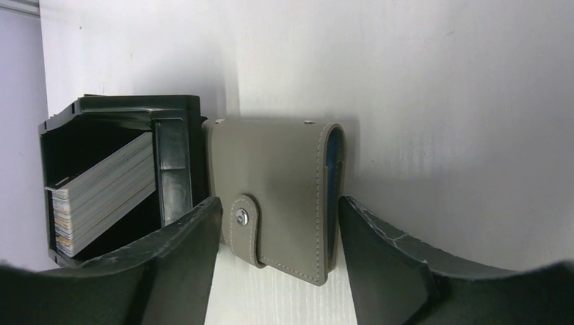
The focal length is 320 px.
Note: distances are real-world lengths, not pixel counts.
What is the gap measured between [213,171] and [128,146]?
116 mm

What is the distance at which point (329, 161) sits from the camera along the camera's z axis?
0.142 metres

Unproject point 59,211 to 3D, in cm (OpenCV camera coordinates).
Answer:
(-18.9, 4.1, 25.9)

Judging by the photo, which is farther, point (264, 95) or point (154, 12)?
point (154, 12)

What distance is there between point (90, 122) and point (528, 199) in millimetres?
251

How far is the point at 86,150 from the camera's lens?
26.3cm

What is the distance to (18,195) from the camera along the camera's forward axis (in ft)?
1.978

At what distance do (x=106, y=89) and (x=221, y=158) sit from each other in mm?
281

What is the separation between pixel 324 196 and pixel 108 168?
202mm

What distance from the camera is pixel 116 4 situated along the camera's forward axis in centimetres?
34.5

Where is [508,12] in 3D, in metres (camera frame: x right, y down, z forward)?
(0.074, -0.050, 0.107)

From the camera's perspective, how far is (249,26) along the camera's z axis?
196 mm

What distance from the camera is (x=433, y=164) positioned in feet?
0.413

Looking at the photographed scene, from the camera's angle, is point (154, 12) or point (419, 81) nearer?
point (419, 81)

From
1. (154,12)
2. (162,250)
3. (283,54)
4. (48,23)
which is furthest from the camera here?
(48,23)

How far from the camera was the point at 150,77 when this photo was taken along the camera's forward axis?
0.966 feet

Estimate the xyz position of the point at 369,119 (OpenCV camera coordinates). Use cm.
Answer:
(3.7, -1.9, 14.4)

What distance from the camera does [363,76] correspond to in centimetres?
14.4

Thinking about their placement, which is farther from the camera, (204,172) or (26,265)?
(26,265)

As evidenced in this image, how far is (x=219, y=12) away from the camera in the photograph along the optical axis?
0.216 metres

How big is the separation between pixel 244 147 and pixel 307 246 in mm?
63

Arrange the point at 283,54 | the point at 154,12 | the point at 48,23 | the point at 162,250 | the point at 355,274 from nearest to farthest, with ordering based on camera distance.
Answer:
the point at 162,250 < the point at 355,274 < the point at 283,54 < the point at 154,12 < the point at 48,23

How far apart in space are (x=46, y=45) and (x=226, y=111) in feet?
1.957
